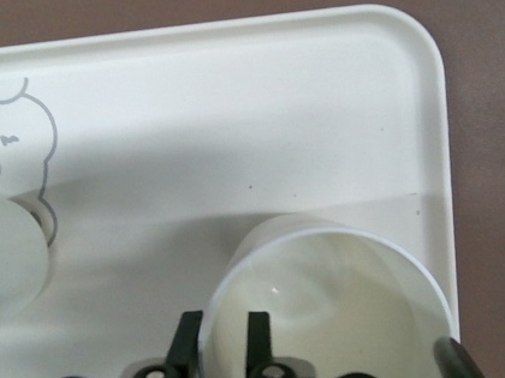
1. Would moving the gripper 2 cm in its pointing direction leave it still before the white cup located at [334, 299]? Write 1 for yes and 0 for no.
1
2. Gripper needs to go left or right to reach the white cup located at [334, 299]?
right
